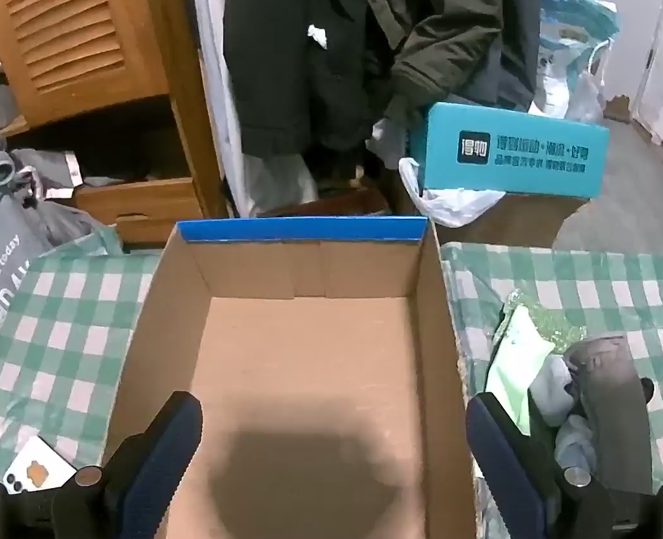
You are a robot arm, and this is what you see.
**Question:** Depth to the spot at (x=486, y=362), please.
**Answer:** About 33.5cm

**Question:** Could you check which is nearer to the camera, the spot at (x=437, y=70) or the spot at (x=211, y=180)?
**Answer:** The spot at (x=437, y=70)

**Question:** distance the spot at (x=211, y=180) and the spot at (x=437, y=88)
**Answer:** About 53.7cm

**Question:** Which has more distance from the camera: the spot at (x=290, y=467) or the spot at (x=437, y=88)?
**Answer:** The spot at (x=437, y=88)

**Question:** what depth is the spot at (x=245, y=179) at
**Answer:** About 74.9cm

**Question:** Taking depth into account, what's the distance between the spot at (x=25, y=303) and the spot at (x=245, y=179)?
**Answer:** About 47.3cm

